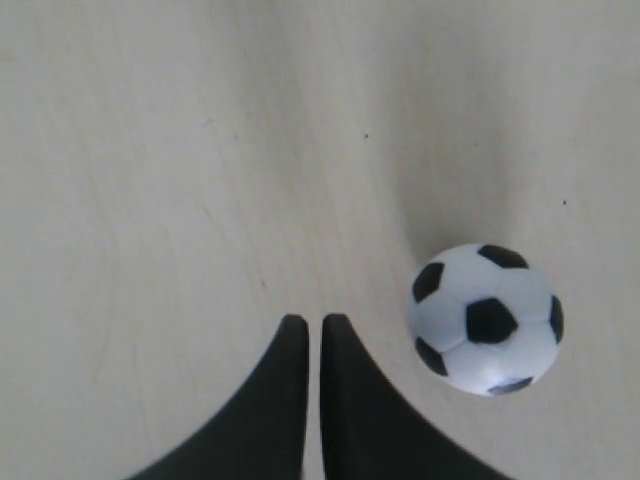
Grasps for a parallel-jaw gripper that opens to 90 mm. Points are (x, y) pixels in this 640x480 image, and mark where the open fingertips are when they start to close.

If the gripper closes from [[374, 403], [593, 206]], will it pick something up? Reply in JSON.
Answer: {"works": true}

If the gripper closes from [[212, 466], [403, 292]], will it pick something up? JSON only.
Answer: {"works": false, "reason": "finger_hits_object"}

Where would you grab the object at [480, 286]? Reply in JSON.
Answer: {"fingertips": [[375, 348], [572, 245]]}

